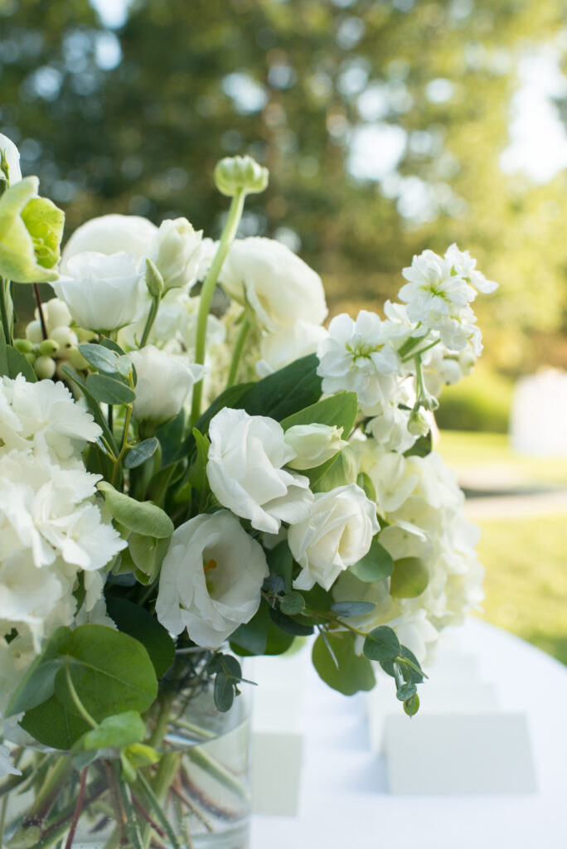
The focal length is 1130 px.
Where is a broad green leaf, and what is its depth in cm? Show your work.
Pixel: (106, 672)
Edges: (65, 651), (155, 696)
Span in the image = √((155 − 65)² + (696 − 651)²) = 101 px
Actual span ≈ 4.2 cm
Depth = focal length × actual span ÷ span in the image = 1130 × 4.2 ÷ 101 = 47.0 cm
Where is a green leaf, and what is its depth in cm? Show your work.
Pixel: (39, 676)
Edges: (11, 715), (67, 628)
Span in the image = √((67 − 11)² + (715 − 628)²) = 103 px
Actual span ≈ 4.1 cm
Depth = focal length × actual span ÷ span in the image = 1130 × 4.1 ÷ 103 = 45.0 cm
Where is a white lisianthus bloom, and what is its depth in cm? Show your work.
Pixel: (210, 578)
Edges: (194, 641), (226, 511)
Span in the image = √((226 − 194)² + (641 − 511)²) = 134 px
Actual span ≈ 5.7 cm
Depth = focal length × actual span ÷ span in the image = 1130 × 5.7 ÷ 134 = 48.1 cm
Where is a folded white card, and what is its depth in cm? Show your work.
Pixel: (459, 754)
Edges: (385, 750), (530, 755)
Span in the image = √((530 − 385)² + (755 − 750)²) = 145 px
Actual span ≈ 9.5 cm
Depth = focal length × actual span ÷ span in the image = 1130 × 9.5 ÷ 145 = 74.0 cm
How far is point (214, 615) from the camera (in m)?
0.47
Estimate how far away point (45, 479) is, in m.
0.45
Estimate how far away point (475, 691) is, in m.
0.79
